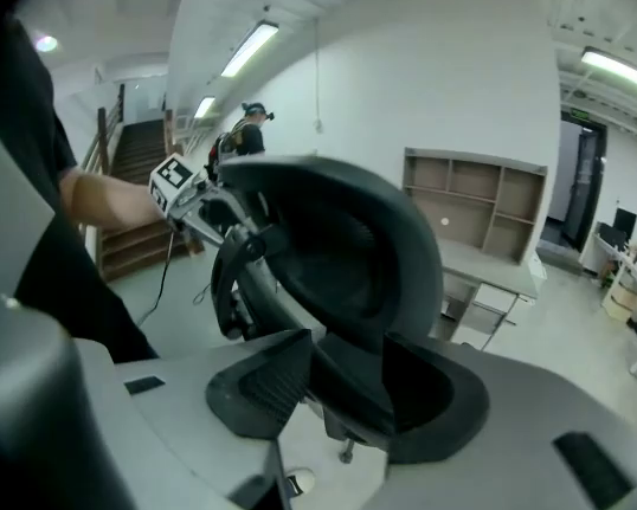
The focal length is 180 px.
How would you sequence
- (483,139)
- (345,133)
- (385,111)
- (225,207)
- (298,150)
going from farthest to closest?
(298,150) > (345,133) > (385,111) > (483,139) > (225,207)

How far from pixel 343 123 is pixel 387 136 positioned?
49.7 cm

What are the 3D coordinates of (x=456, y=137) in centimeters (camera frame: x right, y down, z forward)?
(90.1, -79.1, 84.0)

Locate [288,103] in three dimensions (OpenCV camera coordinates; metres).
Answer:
(-0.444, -1.912, 1.858)

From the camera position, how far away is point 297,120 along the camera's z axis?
184.6cm

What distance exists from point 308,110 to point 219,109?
3.889 metres

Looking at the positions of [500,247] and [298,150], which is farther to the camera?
[298,150]

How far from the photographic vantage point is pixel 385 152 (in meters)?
1.272

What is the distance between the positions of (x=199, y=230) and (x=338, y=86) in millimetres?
1904

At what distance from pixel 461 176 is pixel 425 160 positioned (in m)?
0.282

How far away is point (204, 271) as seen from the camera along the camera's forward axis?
1.820 meters

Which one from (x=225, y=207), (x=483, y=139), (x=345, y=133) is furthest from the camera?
(x=345, y=133)

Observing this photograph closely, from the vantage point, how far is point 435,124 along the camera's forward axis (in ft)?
2.966

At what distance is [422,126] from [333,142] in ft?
2.941

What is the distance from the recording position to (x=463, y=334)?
86.3cm

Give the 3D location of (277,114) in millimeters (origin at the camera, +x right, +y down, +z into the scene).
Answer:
(-620, -1924, 2070)

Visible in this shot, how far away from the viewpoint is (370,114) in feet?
4.004

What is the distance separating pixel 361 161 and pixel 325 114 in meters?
0.697

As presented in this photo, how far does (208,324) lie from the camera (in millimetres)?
1278

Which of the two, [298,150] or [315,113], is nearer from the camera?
[315,113]

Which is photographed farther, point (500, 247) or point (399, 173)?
point (399, 173)

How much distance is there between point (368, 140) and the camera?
1.333 metres

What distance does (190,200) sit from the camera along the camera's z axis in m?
0.306
